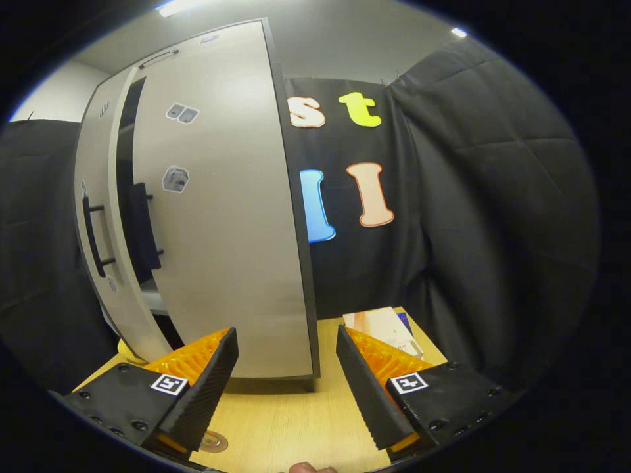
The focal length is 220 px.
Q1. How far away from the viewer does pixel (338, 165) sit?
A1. around 81.7 centimeters

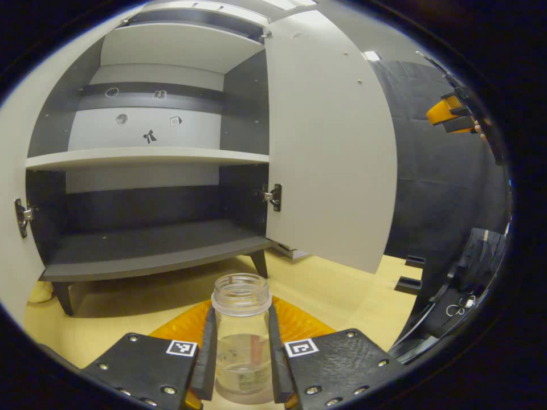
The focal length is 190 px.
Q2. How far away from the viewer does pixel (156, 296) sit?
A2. around 28.9 centimeters

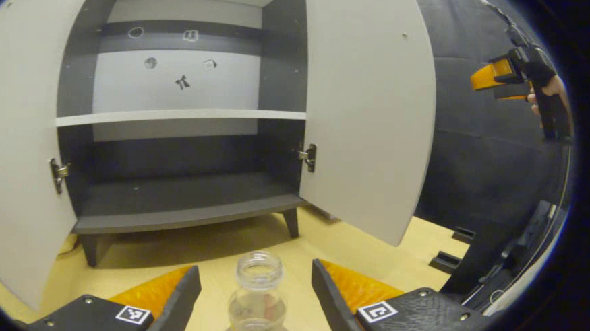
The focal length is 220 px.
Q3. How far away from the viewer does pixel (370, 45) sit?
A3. around 29.0 centimeters

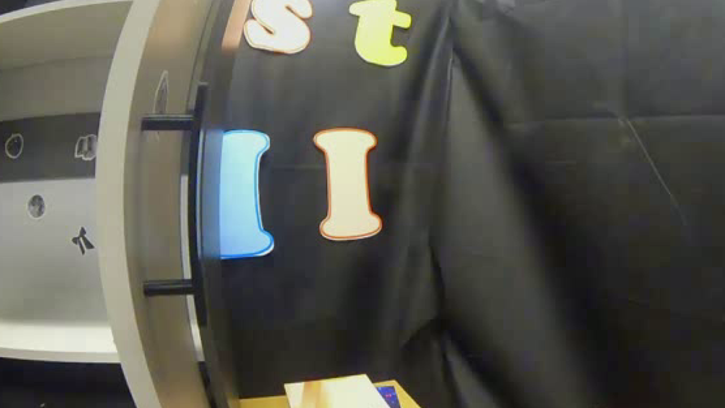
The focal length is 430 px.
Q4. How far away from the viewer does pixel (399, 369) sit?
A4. around 106.9 centimeters

